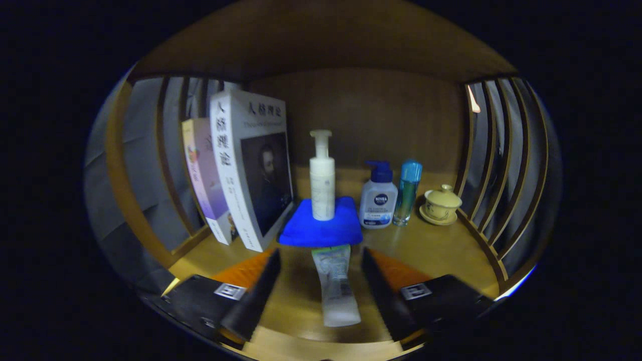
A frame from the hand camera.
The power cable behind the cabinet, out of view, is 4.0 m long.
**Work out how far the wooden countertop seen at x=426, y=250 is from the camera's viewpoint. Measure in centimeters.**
21.3

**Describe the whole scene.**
A fisheye view shows the inside of a wooden shelf with slatted sides, with upright books on the left and several bottles and a pale yellow lidded cup toward the right. A white pump bottle stands on a bright blue object in the middle. In front, a pale squeeze tube lies between two dark gripper jaws with orange parts.

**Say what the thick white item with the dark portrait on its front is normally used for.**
Reading

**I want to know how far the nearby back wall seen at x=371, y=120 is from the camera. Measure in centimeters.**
30.0

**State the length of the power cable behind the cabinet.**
4.0 m

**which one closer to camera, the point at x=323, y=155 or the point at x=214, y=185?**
point at x=214, y=185

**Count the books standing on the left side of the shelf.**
Two

